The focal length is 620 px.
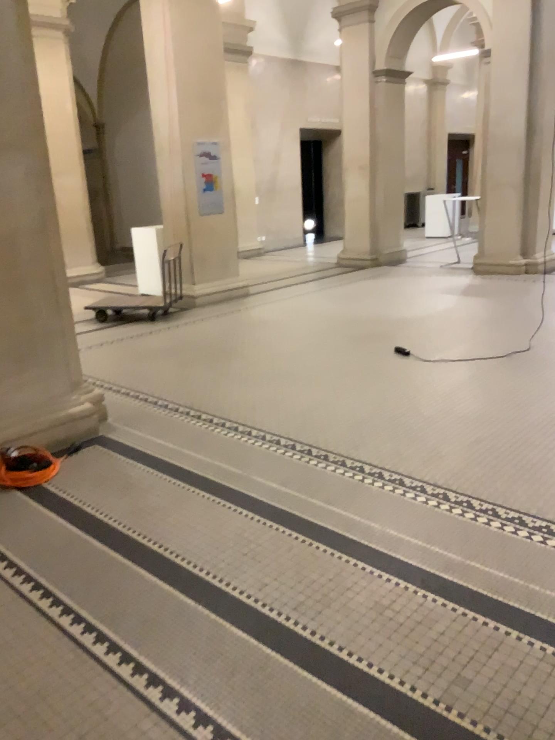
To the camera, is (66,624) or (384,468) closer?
(66,624)

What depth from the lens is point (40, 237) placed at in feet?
12.3

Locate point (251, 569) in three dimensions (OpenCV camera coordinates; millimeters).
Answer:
(-102, 856, 2559)

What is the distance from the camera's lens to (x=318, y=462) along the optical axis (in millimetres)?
3512

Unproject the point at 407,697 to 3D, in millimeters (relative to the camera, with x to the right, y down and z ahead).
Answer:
(400, 1020, 1891)

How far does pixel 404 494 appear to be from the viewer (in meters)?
3.11

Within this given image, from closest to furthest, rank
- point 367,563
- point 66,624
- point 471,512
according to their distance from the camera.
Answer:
point 66,624, point 367,563, point 471,512

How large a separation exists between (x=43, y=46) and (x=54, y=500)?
3.36 m

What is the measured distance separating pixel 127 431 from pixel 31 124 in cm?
195

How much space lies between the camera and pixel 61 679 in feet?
6.68

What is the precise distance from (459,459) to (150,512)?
5.57 ft

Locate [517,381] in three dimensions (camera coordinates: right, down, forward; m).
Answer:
(1.80, 0.15, 4.63)

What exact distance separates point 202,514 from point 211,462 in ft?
1.95

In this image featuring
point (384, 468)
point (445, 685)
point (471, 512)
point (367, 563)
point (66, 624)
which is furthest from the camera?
point (384, 468)

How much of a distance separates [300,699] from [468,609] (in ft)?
2.40

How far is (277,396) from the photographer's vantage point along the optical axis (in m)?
4.58

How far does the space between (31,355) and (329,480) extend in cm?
197

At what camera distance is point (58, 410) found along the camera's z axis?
154 inches

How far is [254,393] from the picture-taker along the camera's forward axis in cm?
466

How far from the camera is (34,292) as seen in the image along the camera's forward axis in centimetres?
377

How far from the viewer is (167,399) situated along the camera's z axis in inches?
182

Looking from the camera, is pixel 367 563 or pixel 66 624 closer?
pixel 66 624
